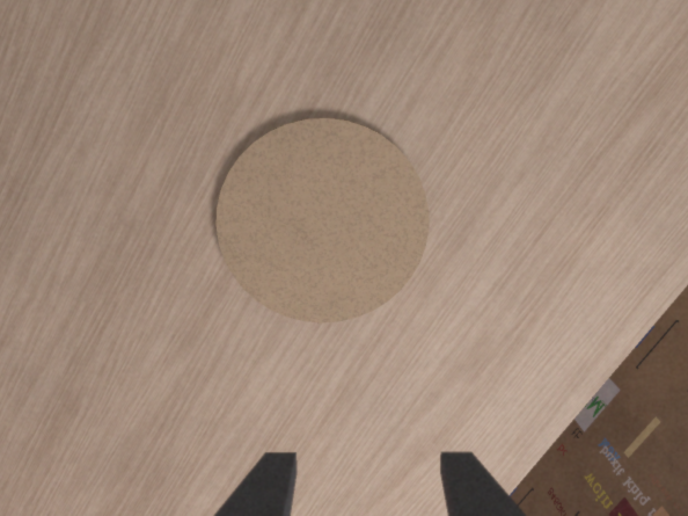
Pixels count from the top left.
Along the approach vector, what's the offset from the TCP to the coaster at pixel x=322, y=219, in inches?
5.7 in
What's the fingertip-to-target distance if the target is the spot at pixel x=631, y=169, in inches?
8.2 in
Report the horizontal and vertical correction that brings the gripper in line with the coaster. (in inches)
Left 0.8 in, up 0.5 in
